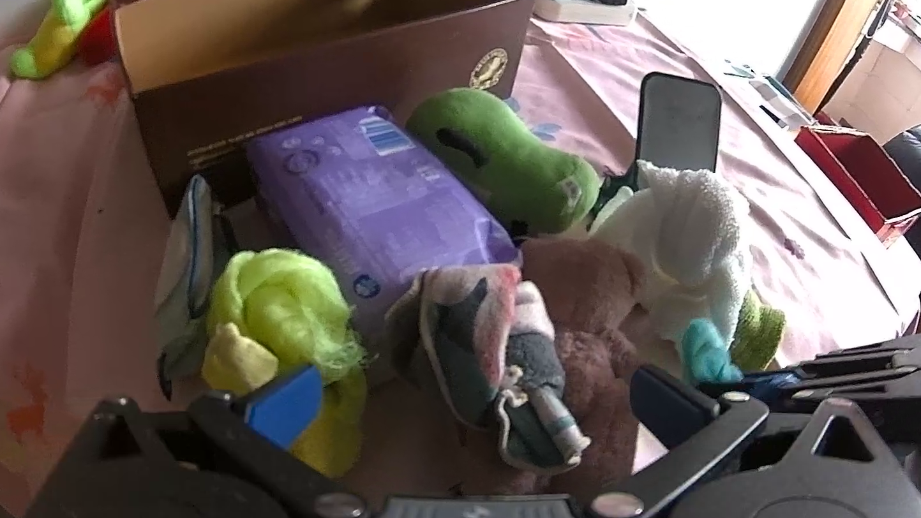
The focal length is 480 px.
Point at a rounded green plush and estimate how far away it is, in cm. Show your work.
Position in the image: (537, 189)
Edge pixels: (444, 92), (574, 223)
Size in pixels = √((574 − 444)² + (223 − 92)²) = 185 px
Physical size ≈ 11.5 cm
Depth = focal length × physical size ÷ size in pixels = 480 × 11.5 ÷ 185 = 29.8 cm
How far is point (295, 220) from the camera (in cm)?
22.8
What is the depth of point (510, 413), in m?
0.17
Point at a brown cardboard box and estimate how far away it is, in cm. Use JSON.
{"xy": [233, 50], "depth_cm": 38.2}
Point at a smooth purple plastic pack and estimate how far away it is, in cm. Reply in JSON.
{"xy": [360, 194], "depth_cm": 23.4}
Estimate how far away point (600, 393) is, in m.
0.21
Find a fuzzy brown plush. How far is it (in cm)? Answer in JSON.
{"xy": [587, 281], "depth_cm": 23.4}
